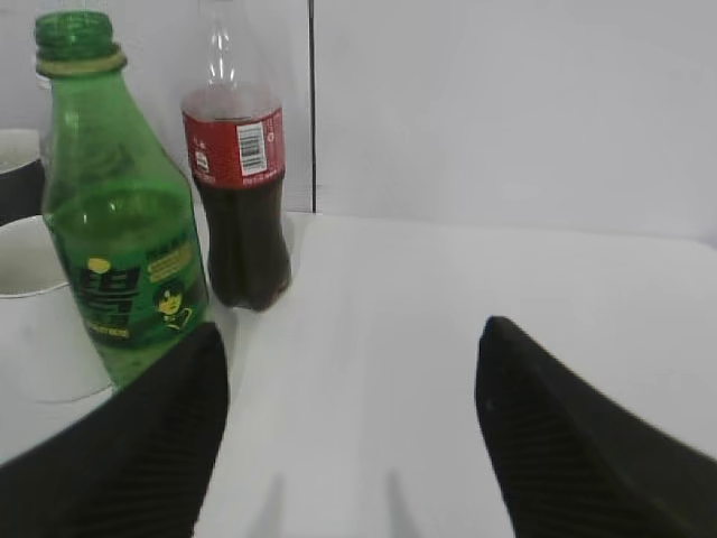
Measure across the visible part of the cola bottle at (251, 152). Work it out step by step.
Physical span ≈ 6.0 cm
Edge pixels: (190, 158), (285, 150)
Apparent span = √((285 − 190)² + (158 − 150)²) = 95 px
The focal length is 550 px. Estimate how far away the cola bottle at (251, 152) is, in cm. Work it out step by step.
Depth = focal length × physical span / apparent span = 550 × 6.0 / 95 = 34.7 cm
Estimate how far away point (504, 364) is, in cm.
10.5
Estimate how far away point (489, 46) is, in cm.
42.6
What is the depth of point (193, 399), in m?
0.10
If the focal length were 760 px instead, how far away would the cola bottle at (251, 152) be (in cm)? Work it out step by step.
Depth = focal length × physical span / apparent span = 760 × 6.0 / 95 = 48.0 cm
